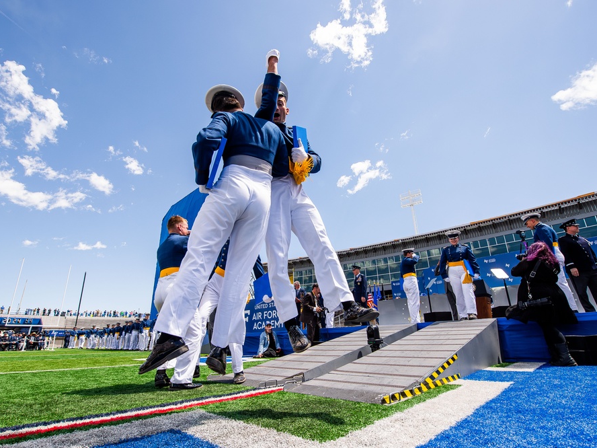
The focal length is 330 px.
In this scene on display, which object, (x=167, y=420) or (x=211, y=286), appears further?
(x=211, y=286)

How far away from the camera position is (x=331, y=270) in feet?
8.44

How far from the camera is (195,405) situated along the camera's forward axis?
7.47 feet

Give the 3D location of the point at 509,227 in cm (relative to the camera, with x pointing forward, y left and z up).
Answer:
(3826, -2402, -41)

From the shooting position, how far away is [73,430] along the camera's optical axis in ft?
5.38

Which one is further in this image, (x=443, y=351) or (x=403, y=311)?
(x=403, y=311)

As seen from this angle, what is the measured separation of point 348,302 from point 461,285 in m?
7.35

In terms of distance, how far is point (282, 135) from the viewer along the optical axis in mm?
2838

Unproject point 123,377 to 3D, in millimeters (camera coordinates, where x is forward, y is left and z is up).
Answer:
(4404, 2424, -2111)

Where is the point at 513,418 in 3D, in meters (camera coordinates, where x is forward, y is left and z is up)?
(1.88, -1.20, -1.08)

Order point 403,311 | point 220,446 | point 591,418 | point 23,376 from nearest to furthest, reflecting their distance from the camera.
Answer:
point 220,446 → point 591,418 → point 23,376 → point 403,311

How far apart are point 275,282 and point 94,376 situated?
11.8ft

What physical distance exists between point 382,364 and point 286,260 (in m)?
1.67

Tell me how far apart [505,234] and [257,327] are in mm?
37236

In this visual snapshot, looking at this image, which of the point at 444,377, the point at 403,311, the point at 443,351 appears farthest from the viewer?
the point at 403,311

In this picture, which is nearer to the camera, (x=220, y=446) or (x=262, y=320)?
(x=220, y=446)

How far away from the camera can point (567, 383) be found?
2.98 meters

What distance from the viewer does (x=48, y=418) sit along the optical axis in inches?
76.1

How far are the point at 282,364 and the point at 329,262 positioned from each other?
7.23 ft

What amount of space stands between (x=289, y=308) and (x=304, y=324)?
7041mm

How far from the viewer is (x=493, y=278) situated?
2129cm

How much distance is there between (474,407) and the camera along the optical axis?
7.01 ft

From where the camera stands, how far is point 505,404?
2195mm
